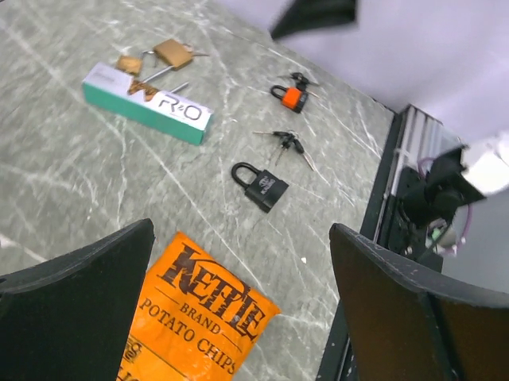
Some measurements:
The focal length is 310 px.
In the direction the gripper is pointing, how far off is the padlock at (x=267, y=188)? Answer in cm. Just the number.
22.4
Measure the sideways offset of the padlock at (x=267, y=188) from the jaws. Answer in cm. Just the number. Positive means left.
-2.4
